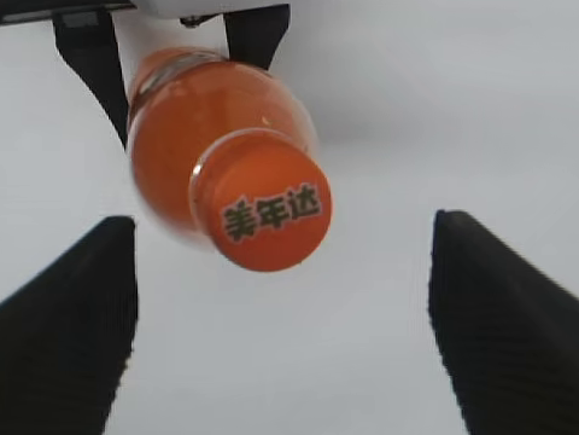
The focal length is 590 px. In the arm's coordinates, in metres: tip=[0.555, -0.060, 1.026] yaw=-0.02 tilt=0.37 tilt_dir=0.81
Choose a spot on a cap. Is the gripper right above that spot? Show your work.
Cap: at (268, 201)
Going straight down, the gripper lands at: (274, 242)
Error right in the image ≈ -0.001 m
Error up in the image ≈ 0.010 m
Image right, in the arm's axes = (cos(yaw), sin(yaw)) = (cos(-0.02), sin(-0.02)) = (1.000, -0.020)
Image up, in the arm's axes = (-sin(yaw), cos(yaw)) = (0.020, 1.000)
Move = error right × image right + error up × image up = -0.001 × (1.000, -0.020) + 0.010 × (0.020, 1.000) = (-0.001, 0.010) m
New position = tip + move = (0.555, -0.060) + (-0.001, 0.010) = (0.554, -0.050) m
Distance to move = √((-0.001)² + 0.010²) = 0.010 m
Lined up (within 0.02 m)? 0.010 < 0.02, so yes
